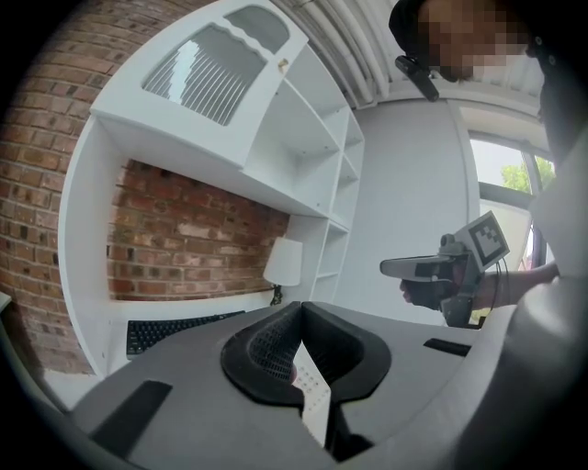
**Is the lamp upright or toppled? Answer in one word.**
Upright

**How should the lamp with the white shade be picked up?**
Hold it by its base rather than the shade, and keep it upright.

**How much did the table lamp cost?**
Can't tell from the photo.

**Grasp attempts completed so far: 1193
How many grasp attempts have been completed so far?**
1193 grasp attempts

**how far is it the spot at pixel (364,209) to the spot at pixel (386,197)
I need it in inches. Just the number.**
7.3

